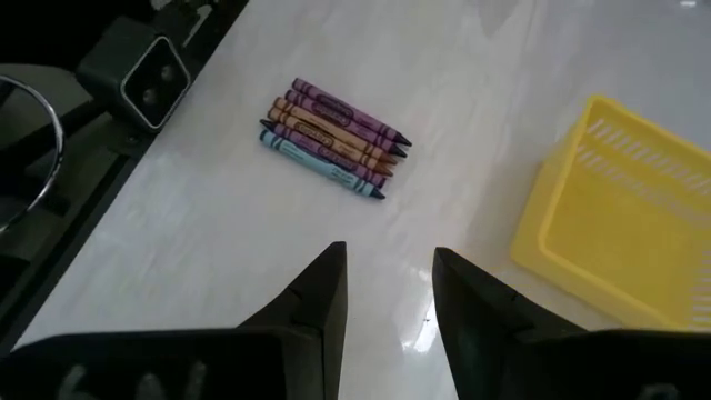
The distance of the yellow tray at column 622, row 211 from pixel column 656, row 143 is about 5.7 cm.
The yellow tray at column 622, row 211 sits 26.1 cm from the camera.
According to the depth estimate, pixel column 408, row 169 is 25.0 cm from the camera.
